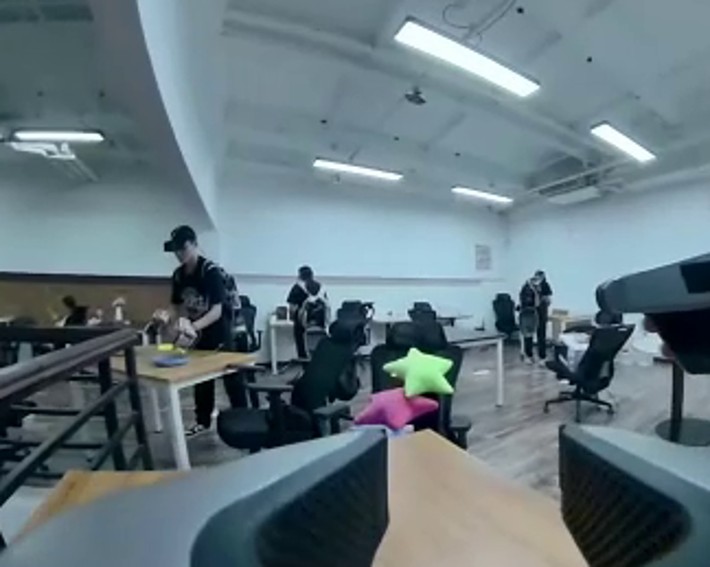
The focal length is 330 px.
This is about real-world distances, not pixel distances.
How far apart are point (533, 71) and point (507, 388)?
391.3 centimetres

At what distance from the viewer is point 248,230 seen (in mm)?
5677

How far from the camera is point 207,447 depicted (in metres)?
2.669

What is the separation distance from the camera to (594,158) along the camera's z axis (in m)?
4.071

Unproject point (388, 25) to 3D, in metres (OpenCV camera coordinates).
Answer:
(0.146, -2.401, 2.651)

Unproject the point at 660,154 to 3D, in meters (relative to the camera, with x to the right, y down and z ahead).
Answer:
(4.071, -1.881, 3.044)

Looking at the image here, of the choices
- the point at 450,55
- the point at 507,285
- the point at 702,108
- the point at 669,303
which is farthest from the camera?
the point at 507,285

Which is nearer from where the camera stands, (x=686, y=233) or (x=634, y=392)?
(x=634, y=392)

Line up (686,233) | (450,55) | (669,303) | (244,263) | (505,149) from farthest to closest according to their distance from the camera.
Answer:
1. (244,263)
2. (505,149)
3. (686,233)
4. (450,55)
5. (669,303)

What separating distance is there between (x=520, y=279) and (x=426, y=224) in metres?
2.239

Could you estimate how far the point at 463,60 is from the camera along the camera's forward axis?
201.1 centimetres

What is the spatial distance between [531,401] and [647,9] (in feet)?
13.977

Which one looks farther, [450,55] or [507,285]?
[507,285]

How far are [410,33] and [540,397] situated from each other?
146.61 inches

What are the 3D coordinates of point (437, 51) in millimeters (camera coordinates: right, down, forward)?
(462, -1628, 1976)

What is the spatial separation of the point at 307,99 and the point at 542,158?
12.759ft

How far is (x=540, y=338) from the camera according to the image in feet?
15.171

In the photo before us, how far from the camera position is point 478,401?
341.3 centimetres

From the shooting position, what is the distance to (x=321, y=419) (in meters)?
1.401

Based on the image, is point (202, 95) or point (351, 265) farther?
point (351, 265)

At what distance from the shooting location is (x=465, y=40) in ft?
6.773

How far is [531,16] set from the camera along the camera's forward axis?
2.219 m

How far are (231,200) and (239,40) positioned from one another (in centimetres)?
299.7
